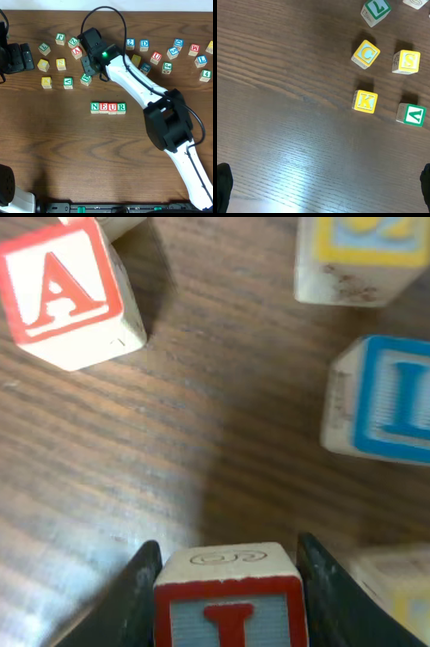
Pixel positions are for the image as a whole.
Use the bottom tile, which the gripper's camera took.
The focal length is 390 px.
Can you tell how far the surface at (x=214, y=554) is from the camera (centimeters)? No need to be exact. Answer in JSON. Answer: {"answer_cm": 10}
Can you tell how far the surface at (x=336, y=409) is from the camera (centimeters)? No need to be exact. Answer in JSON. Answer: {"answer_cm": 11}
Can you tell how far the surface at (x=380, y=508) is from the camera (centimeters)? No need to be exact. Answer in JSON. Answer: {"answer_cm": 12}
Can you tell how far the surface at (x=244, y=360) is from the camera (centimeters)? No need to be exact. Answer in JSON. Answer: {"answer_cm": 13}
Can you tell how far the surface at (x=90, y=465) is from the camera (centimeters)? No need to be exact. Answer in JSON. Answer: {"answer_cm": 13}
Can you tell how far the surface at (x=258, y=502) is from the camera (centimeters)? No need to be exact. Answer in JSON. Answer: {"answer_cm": 13}
